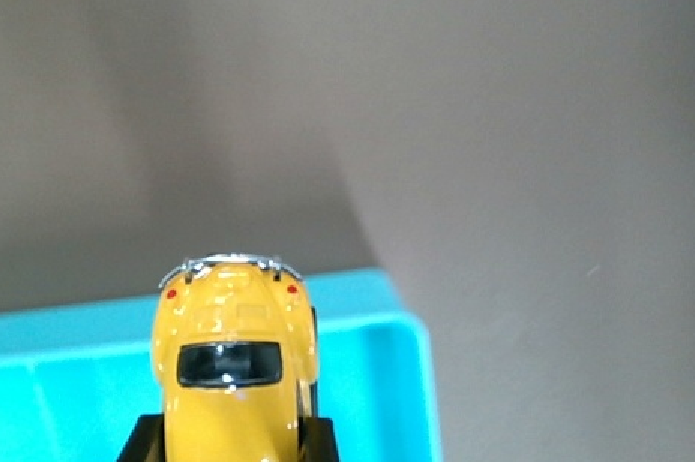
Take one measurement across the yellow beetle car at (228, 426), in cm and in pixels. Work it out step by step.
Physical span ≈ 3.4 cm
Opposite edges: (165, 426), (297, 426)
Span in the image = 297 − 165 = 132 px
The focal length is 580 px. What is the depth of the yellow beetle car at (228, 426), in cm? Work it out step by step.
Distance from the camera = focal length × physical span / span in the image = 580 × 3.4 / 132 = 14.9 cm
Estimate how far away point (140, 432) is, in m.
0.146
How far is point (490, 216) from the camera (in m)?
0.341
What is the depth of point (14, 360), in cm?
24.9
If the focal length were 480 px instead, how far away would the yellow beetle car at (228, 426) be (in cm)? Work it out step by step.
Distance from the camera = focal length × physical span / span in the image = 480 × 3.4 / 132 = 12.4 cm
